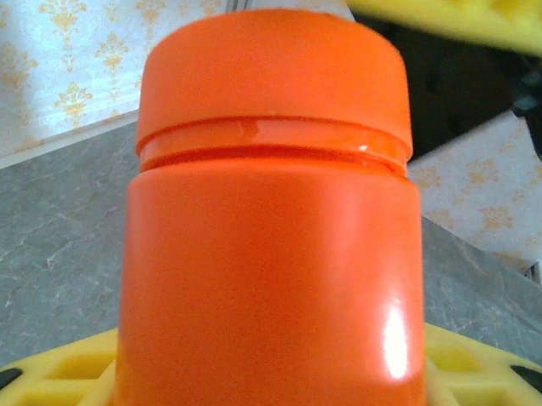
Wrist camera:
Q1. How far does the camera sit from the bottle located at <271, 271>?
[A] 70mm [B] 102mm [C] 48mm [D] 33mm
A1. [C]

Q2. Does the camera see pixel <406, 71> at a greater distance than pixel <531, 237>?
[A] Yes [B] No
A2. [B]

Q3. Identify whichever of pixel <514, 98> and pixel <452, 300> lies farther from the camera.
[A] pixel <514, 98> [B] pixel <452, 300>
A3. [B]

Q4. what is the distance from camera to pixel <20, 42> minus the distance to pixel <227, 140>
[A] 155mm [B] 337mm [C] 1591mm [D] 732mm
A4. [B]

